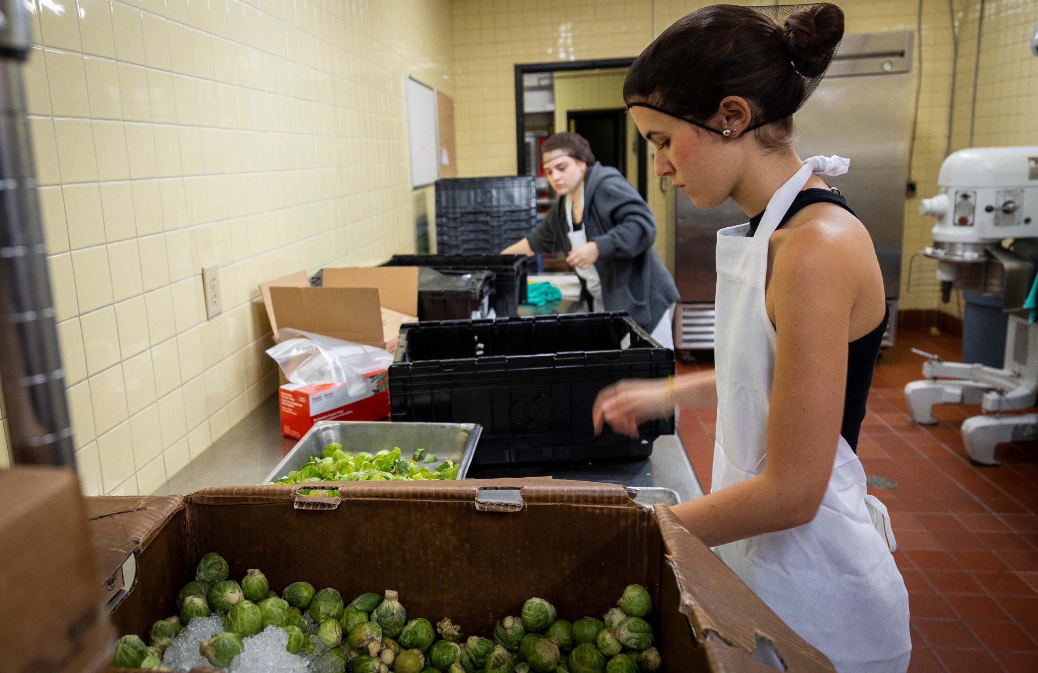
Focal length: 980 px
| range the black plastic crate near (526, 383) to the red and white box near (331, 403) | 1.4 feet. |
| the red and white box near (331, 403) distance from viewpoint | 6.2 feet. |
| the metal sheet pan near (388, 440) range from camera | 5.8 feet. |
